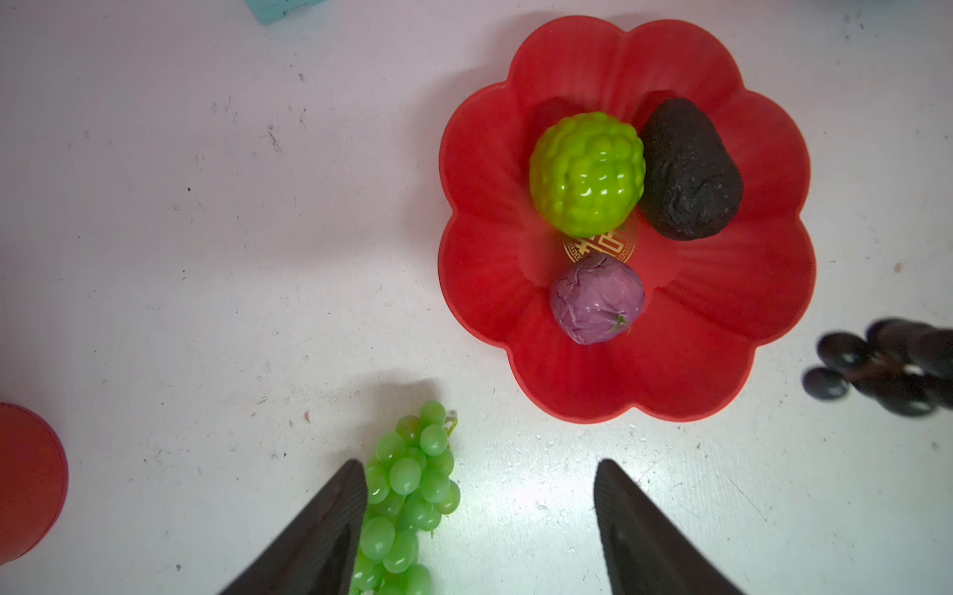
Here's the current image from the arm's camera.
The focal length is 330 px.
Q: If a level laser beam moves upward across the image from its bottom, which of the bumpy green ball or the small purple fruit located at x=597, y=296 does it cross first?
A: the small purple fruit
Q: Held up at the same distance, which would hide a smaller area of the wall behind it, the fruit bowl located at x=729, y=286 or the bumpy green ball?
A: the bumpy green ball
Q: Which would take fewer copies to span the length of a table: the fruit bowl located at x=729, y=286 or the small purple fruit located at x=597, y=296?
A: the fruit bowl
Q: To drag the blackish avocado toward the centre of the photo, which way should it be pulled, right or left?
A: left
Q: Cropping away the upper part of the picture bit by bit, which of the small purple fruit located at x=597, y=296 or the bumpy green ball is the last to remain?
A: the small purple fruit
